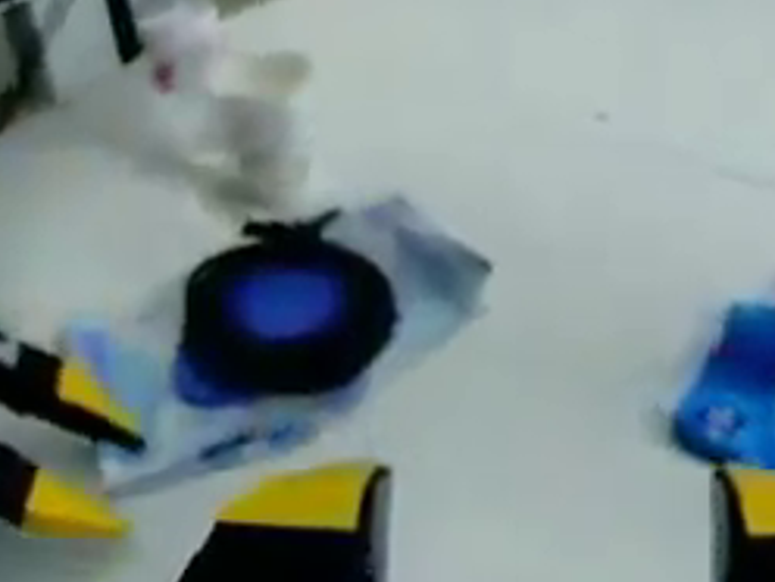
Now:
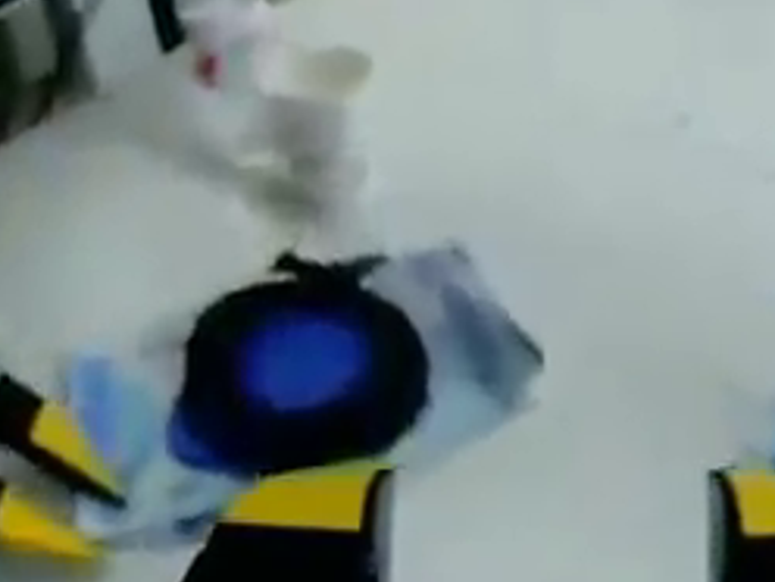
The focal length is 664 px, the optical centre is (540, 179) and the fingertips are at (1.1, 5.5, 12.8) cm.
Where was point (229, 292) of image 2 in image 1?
[208, 258]
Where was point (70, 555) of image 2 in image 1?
[97, 527]
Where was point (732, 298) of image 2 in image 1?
[643, 277]
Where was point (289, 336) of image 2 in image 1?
[269, 283]
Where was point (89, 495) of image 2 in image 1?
[110, 443]
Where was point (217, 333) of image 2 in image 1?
[206, 286]
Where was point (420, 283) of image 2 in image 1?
[374, 229]
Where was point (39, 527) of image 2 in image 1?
[68, 501]
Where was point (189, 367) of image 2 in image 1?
[186, 320]
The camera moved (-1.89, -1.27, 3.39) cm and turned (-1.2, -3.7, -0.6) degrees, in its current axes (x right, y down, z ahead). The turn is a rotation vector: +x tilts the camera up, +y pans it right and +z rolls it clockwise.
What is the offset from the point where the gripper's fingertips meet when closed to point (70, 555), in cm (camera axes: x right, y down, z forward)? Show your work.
Match in image 1: (97, 527)
Lens distortion: too large to triangulate
Depth ≈ 17.5 cm
Right of the camera ≈ -18.0 cm
Down from the camera ≈ 14.4 cm
Offset = (right, down, depth) - fingertips = (-18.0, 14.4, 17.5) - (1.1, 5.5, 12.8) = (-19.1, 8.9, 4.7) cm
Would closing now pinch that exact spot? no
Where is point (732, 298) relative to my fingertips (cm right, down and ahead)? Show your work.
Match in image 1: (643, 277)
Lens distortion: too large to triangulate
Depth ≈ 32.1 cm
Right of the camera ≈ 9.7 cm
Down from the camera ≈ 6.0 cm
Offset = (right, down, depth) - fingertips = (9.7, 6.0, 32.1) - (1.1, 5.5, 12.8) = (8.6, 0.5, 19.3) cm
Would closing now pinch that exact spot? no
